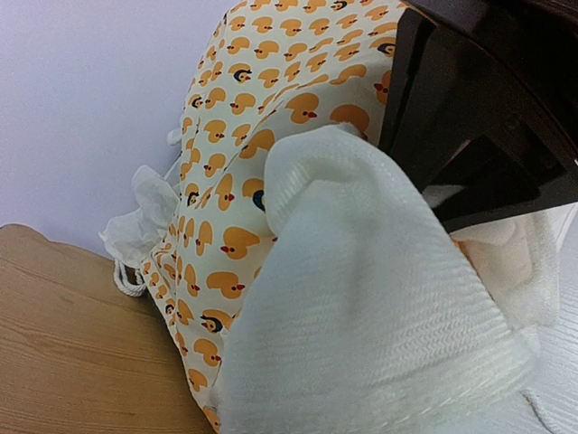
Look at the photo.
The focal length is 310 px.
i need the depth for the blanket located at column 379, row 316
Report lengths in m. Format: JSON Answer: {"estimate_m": 0.055}
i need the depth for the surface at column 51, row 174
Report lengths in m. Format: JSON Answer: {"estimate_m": 0.344}
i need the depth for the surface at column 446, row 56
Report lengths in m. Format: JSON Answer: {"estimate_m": 0.047}
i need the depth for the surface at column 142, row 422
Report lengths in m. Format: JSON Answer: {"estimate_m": 0.141}
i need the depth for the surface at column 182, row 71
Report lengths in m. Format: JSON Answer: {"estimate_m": 0.434}
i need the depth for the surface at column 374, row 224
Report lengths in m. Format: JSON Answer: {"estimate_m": 0.062}
